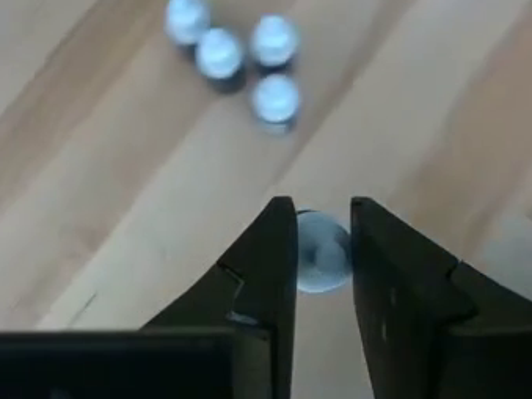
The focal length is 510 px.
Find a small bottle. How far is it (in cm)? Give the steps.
Pixel: (276, 93)
Edges: (251, 97), (298, 108)
Size in the image = √((298 − 251)² + (108 − 97)²) = 48 px
Real size ≈ 2.0 cm
Depth = focal length × real size ÷ size in the image = 510 × 2.0 ÷ 48 = 21.2 cm
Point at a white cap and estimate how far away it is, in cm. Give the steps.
Pixel: (276, 36)
Edges: (251, 40), (298, 40)
Size in the image = 298 − 251 = 47 px
Real size ≈ 1.9 cm
Depth = focal length × real size ÷ size in the image = 510 × 1.9 ÷ 47 = 20.6 cm
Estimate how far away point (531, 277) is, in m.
0.221
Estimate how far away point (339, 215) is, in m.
0.227
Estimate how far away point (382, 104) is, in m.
0.238
